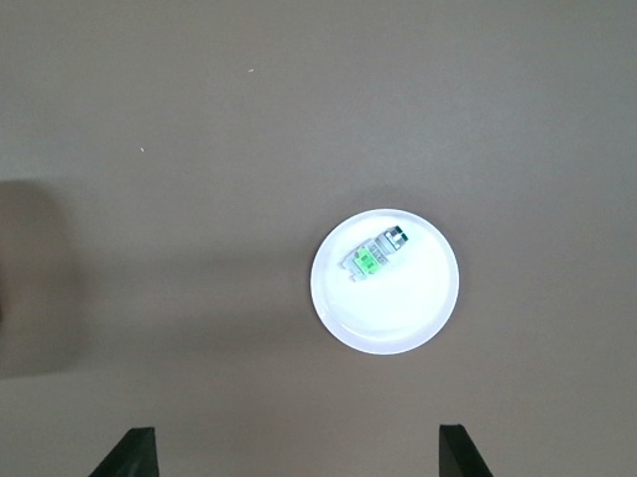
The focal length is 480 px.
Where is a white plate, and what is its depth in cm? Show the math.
Position in the image: (389, 314)
Edges: (311, 281), (458, 281)
Apparent size = 458 − 311 = 147 px
Physical size ≈ 18.5 cm
Depth = focal length × physical size ÷ apparent size = 480 × 18.5 ÷ 147 = 60.4 cm
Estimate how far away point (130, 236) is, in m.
0.610
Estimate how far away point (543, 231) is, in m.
0.602
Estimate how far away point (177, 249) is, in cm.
61.2
